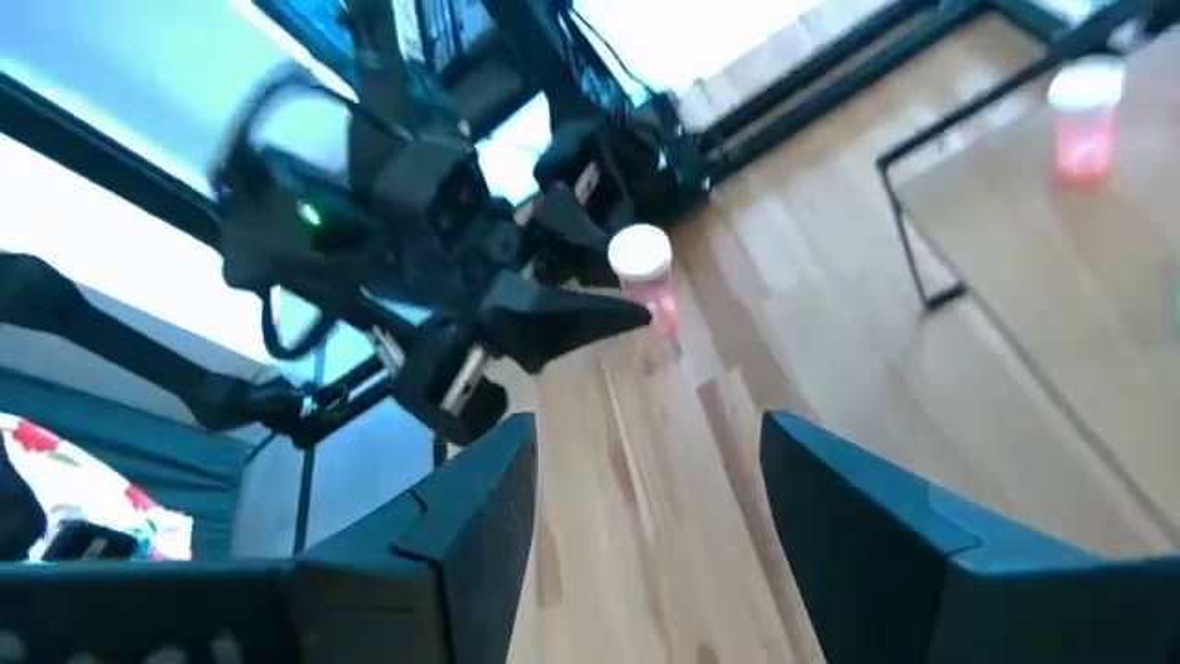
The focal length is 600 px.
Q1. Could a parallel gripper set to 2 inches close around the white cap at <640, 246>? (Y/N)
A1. Y

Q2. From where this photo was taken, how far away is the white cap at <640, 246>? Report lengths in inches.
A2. 11.0 inches

